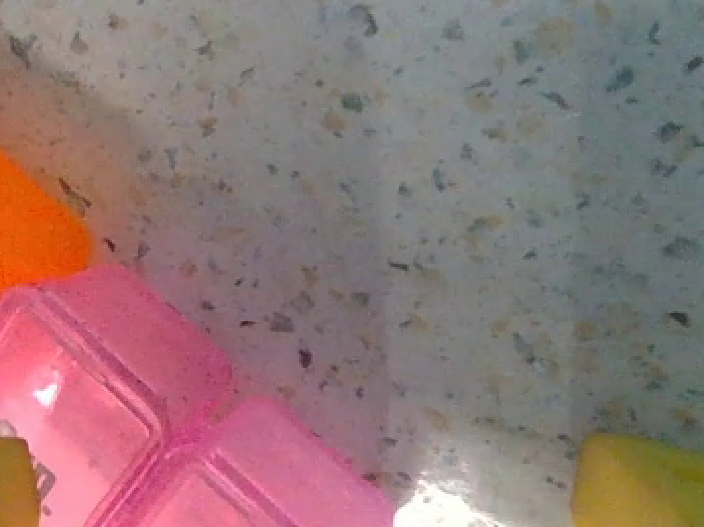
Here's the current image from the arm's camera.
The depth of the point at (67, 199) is 4 inches.
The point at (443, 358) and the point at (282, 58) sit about 2 inches from each other.
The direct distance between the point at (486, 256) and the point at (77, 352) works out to 2 inches.
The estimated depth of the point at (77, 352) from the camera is 4 inches.
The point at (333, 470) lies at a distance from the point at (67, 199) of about 2 inches.
